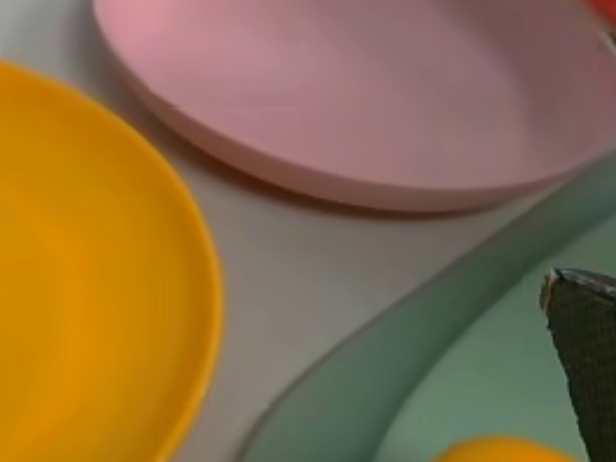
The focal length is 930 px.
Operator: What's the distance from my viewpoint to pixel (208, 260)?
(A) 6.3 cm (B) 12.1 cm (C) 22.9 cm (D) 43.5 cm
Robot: (C)
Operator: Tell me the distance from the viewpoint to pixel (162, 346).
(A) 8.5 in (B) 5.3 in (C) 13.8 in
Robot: (A)
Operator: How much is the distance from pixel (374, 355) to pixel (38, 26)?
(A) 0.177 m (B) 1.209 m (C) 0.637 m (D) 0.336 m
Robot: (A)
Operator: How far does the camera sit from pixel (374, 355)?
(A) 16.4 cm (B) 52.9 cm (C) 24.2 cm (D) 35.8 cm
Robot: (C)
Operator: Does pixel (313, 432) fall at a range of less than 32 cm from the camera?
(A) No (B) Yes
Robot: (B)
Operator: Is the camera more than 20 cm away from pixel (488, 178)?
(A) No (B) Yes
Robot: (B)
